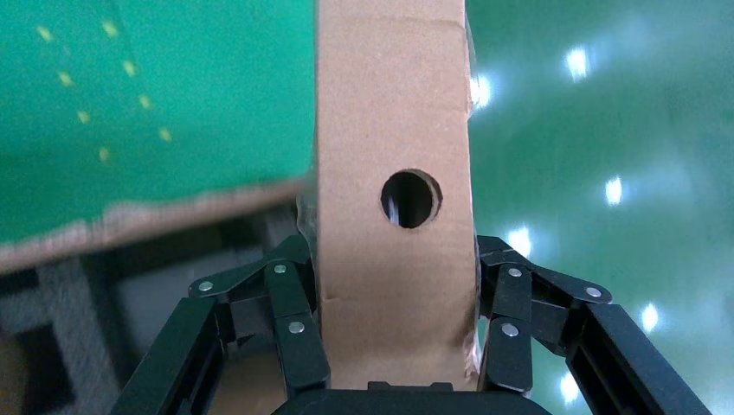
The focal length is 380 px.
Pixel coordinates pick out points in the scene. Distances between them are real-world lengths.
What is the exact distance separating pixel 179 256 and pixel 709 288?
825 mm

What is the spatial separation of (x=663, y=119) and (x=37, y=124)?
35.59 inches

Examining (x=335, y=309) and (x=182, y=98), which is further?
(x=182, y=98)

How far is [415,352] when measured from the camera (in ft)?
0.370

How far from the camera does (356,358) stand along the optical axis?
0.110 metres

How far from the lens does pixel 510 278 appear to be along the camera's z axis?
0.113m

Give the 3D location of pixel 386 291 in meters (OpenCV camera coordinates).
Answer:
(0.005, 0.024, 0.113)

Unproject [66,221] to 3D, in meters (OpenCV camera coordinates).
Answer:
(-0.392, 0.013, 0.483)

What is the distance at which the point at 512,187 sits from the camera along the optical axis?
1.921ft

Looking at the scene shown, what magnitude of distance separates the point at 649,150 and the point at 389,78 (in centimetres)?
65.4

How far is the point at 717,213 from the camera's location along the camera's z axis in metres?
0.603

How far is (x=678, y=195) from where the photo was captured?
1.978ft

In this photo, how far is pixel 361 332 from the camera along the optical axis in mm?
111

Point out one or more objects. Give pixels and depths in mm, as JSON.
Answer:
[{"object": "box", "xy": [394, 130], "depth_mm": 118}]

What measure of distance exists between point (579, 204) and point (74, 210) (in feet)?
2.374

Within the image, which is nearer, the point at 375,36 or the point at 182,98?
the point at 375,36

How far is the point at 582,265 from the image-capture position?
0.594 m

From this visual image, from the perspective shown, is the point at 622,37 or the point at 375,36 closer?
the point at 375,36
